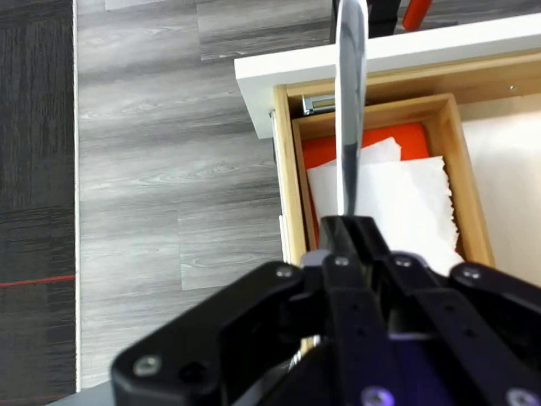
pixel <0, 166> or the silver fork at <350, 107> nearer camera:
the silver fork at <350, 107>
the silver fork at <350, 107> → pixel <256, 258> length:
99.5 cm
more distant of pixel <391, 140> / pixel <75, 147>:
pixel <75, 147>
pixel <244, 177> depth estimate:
118.6 cm
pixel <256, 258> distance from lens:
114.0 cm
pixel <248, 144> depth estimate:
120.3 cm
